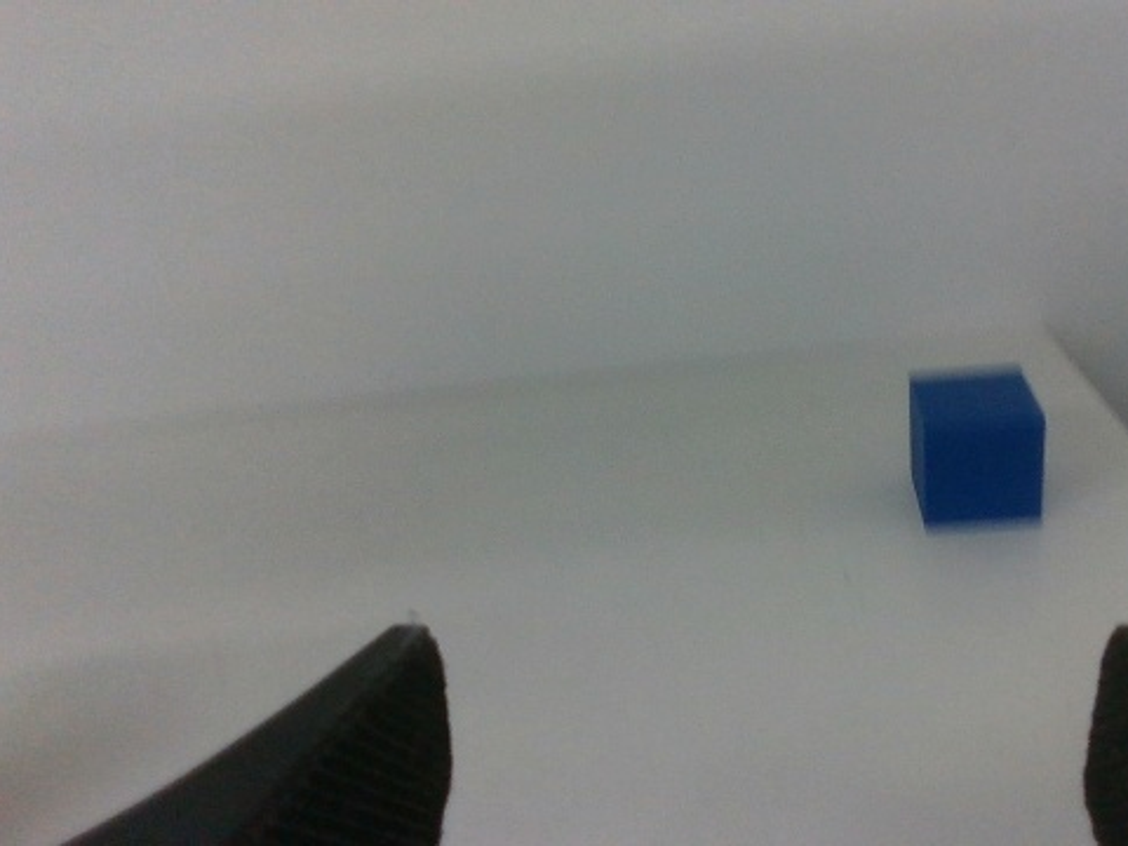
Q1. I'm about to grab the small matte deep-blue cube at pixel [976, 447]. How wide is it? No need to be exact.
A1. 5cm.

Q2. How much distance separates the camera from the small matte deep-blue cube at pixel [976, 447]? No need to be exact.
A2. 44cm.

